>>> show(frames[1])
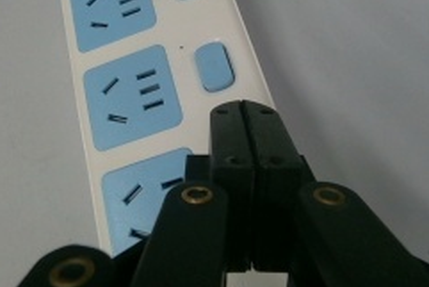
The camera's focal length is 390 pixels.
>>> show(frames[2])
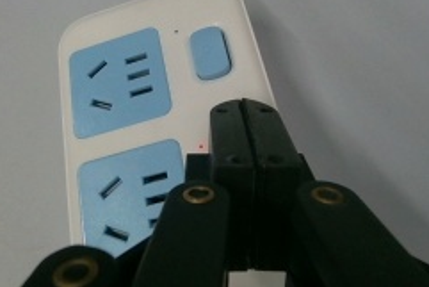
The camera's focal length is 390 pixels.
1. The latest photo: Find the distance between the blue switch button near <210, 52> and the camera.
About 124 millimeters
